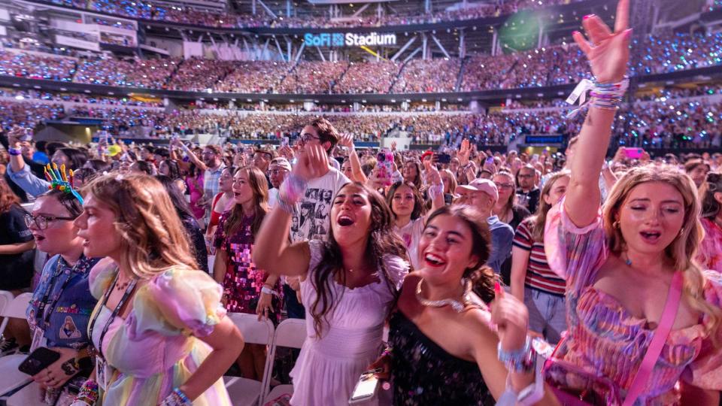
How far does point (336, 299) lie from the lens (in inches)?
72.3

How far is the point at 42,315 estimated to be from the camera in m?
2.19

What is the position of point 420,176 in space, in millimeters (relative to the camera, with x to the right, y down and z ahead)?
(815, -369, 5562)

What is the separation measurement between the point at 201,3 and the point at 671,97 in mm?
43033

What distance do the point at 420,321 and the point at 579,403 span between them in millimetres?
608

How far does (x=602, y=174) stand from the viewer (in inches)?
132

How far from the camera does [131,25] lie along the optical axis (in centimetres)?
3819

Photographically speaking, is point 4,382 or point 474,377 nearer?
point 474,377

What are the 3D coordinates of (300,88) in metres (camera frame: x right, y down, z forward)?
(-5.61, -10.63, 37.34)

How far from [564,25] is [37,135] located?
40.6 metres

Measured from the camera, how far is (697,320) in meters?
1.33

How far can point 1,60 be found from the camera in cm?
3036

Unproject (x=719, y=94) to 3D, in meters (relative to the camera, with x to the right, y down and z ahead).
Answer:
(17.14, -5.20, 19.27)

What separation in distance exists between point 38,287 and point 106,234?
115 cm

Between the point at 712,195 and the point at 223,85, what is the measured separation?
39823 mm

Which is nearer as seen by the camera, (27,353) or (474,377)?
(474,377)

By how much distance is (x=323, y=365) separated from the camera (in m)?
1.84

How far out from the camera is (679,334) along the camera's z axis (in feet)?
4.31

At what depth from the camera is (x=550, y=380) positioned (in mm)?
1486

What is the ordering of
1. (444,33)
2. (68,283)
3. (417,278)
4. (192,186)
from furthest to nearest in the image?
(444,33) → (192,186) → (68,283) → (417,278)

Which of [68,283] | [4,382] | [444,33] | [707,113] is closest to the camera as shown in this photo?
[68,283]

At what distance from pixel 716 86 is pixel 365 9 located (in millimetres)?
32277

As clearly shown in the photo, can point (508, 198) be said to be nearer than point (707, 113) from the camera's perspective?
Yes
